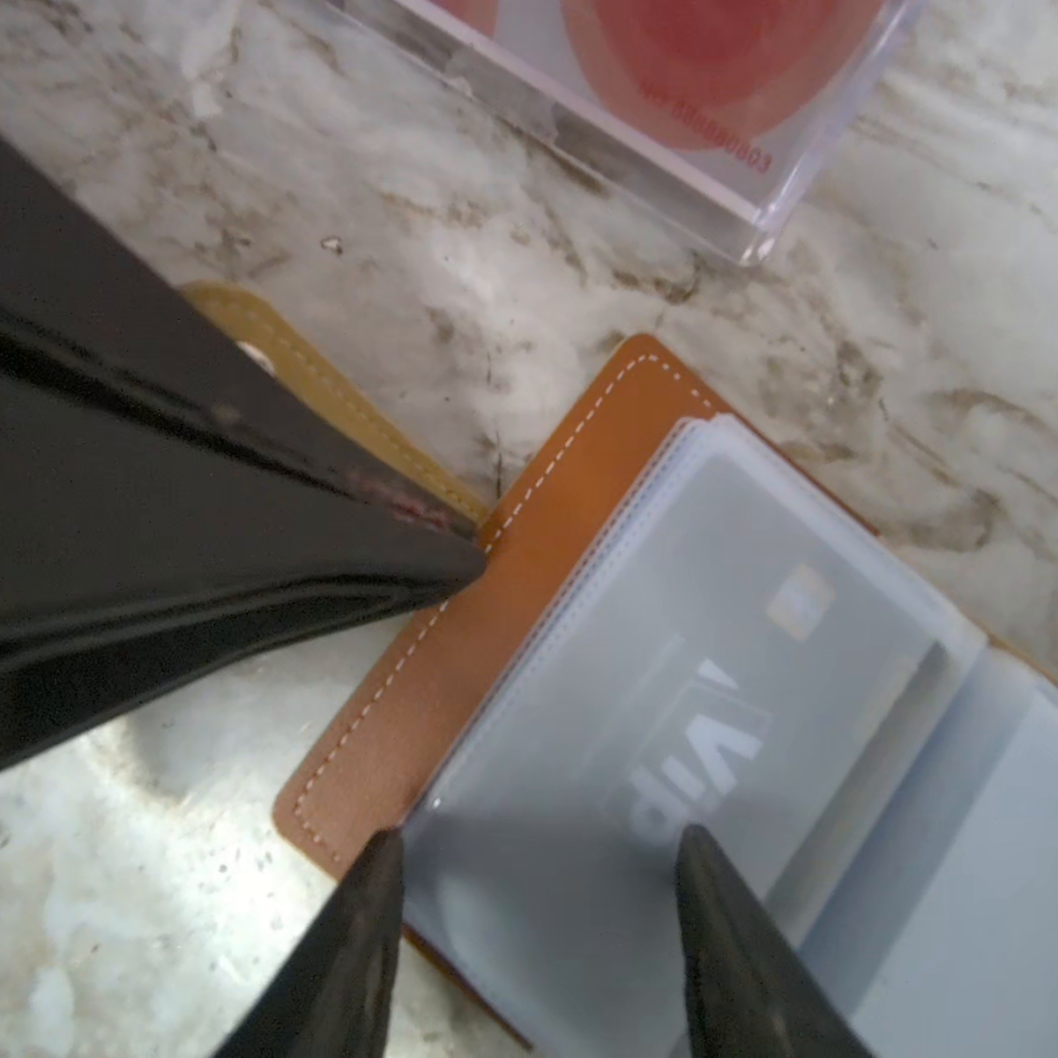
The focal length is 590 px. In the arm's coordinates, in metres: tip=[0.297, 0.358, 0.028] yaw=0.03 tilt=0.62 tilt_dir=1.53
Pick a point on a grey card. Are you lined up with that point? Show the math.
Grey card: pixel (698, 724)
Where the gripper would land, going straight down: (535, 859)
Error right in the image ≈ 0.028 m
Error up in the image ≈ 0.019 m
Image right, in the arm's axes = (cos(yaw), sin(yaw)) = (cos(0.03), sin(0.03)) = (1.000, 0.030)
Image up, in the arm's axes = (-sin(yaw), cos(yaw)) = (-0.030, 1.000)
Move = error right · image right + error up · image up = 0.028 · (1.000, 0.030) + 0.019 · (-0.030, 1.000) = (0.027, 0.020) m
New position = tip + move = (0.297, 0.358) + (0.027, 0.020) = (0.324, 0.378) m
Length of the move = √(0.027² + 0.020²) = 0.034 m
Lined up (within 0.02 m)? 0.034 ≥ 0.02, so no
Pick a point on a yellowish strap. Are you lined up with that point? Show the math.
Yellowish strap: pixel (294, 357)
Where the gripper would land, going straight down: (535, 859)
Error right in the image ≈ -0.045 m
Error up in the image ≈ 0.080 m
Image right, in the arm's axes = (cos(yaw), sin(yaw)) = (cos(0.03), sin(0.03)) = (1.000, 0.030)
Image up, in the arm's axes = (-sin(yaw), cos(yaw)) = (-0.030, 1.000)
Move = error right · image right + error up · image up = -0.045 · (1.000, 0.030) + 0.080 · (-0.030, 1.000) = (-0.047, 0.079) m
New position = tip + move = (0.297, 0.358) + (-0.047, 0.079) = (0.250, 0.437) m
Length of the move = √((-0.047)² + 0.079²) = 0.092 m
Lined up (within 0.02 m)? 0.092 ≥ 0.02, so no
